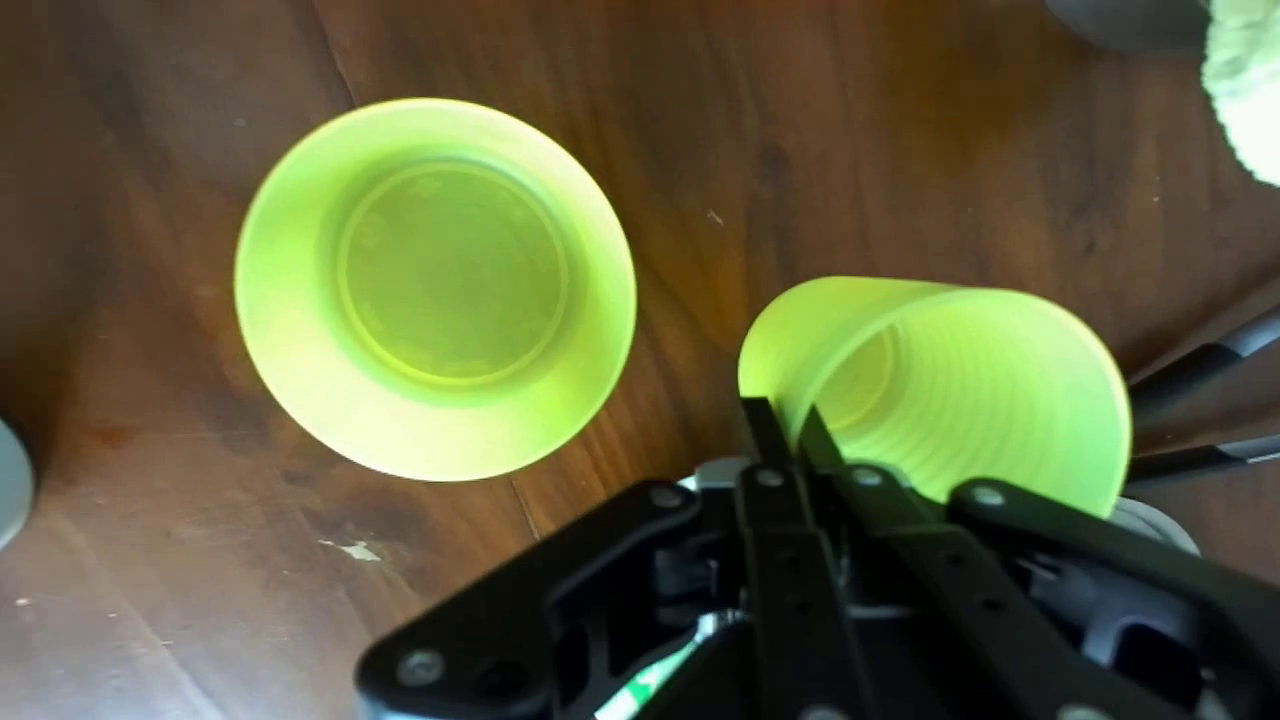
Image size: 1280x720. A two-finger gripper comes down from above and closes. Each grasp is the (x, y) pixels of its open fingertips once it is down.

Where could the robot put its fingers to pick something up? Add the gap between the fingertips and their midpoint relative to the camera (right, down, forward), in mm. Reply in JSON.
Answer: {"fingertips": [[430, 330], [493, 87]], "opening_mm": 89, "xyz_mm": [-66, -54, 261]}

